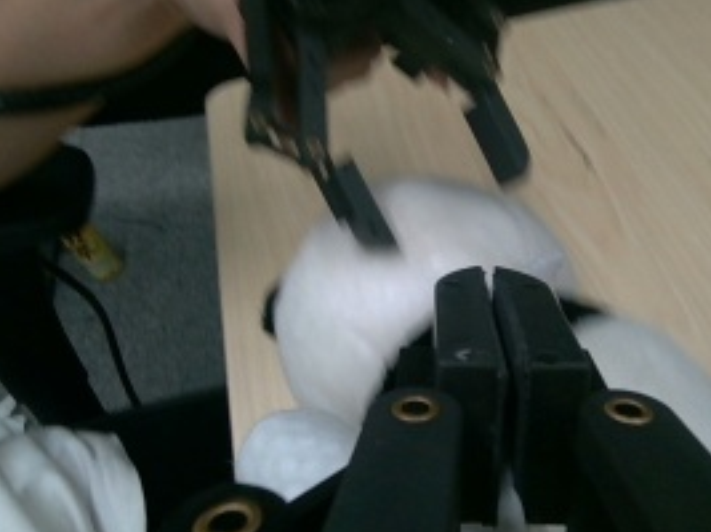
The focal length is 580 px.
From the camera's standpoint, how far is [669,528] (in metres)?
0.049

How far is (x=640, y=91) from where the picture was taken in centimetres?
43.4

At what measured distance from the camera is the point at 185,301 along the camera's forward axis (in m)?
1.272

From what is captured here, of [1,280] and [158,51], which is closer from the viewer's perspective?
[158,51]

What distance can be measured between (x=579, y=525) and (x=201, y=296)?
4.115ft

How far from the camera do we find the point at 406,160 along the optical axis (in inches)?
16.78

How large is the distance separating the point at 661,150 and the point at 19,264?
0.468 m

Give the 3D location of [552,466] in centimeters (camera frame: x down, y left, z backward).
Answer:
(2.7, -2.6, -7.4)

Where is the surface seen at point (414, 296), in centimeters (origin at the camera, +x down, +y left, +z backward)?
(1.2, -2.3, -21.8)

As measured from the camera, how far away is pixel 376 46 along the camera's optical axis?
0.253 metres

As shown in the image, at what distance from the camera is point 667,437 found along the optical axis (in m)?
0.061

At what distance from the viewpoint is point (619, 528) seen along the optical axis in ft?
0.182

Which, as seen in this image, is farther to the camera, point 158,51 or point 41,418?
point 41,418

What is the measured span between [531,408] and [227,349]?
0.295 meters

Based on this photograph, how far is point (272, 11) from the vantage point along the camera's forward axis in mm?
219

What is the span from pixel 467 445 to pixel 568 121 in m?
0.403

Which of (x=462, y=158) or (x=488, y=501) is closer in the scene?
(x=488, y=501)
